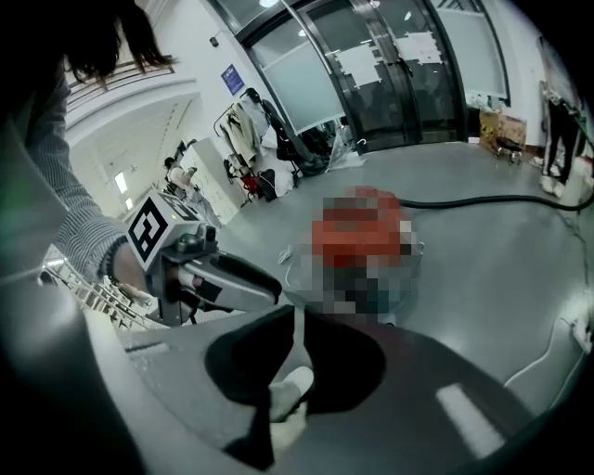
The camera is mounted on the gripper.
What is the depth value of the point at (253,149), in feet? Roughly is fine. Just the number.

6

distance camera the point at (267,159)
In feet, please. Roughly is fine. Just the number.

6

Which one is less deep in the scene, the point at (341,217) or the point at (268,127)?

point at (341,217)

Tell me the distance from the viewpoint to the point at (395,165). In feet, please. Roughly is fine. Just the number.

4

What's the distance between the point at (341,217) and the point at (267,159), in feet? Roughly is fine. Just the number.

6

